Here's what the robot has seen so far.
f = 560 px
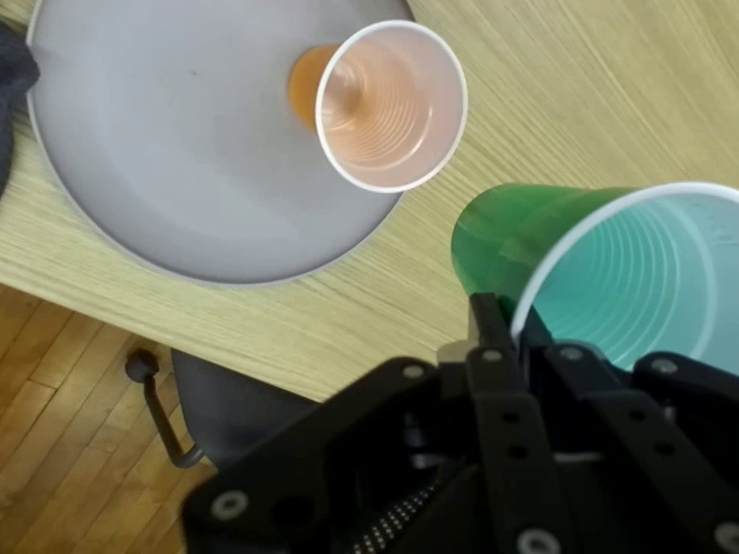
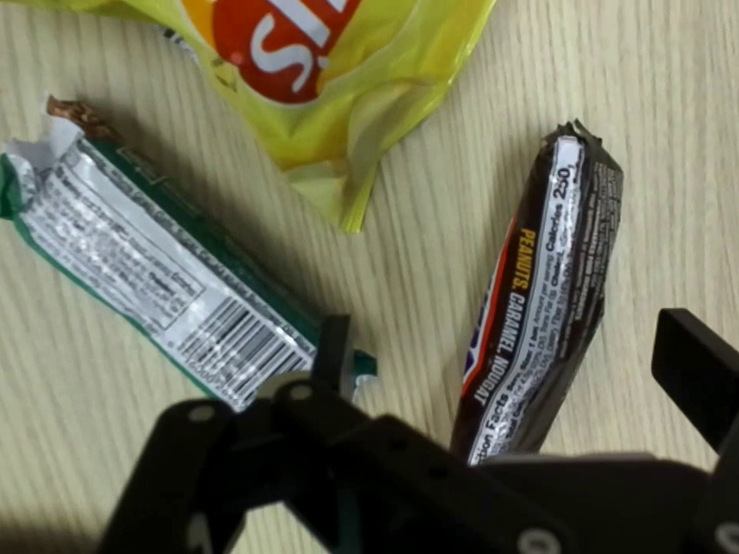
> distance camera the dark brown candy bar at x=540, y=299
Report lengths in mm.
162 millimetres from the camera.
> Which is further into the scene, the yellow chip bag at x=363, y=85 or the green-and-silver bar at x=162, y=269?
The green-and-silver bar, it's more distant.
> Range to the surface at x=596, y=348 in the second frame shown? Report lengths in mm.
The camera is 195 millimetres from the surface at x=596, y=348 in the second frame shown.
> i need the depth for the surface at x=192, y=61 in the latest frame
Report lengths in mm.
The depth is 178 millimetres.
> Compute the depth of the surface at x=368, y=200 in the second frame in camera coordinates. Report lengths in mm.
Its depth is about 178 millimetres.
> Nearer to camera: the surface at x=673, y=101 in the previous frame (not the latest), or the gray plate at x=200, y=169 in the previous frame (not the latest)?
Pretty sure it's the gray plate at x=200, y=169 in the previous frame (not the latest).
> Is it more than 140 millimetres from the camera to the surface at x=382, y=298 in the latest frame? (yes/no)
yes
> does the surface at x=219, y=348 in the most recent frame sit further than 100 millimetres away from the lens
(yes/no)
yes
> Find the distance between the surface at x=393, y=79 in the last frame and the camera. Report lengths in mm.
Around 148 millimetres.
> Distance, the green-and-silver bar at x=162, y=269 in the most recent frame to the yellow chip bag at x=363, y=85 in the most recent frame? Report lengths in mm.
Straight line: 79 millimetres.
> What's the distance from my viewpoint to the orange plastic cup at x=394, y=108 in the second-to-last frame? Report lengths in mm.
It's 380 millimetres away.
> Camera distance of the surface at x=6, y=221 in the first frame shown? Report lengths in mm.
The surface at x=6, y=221 in the first frame shown sits about 381 millimetres away.
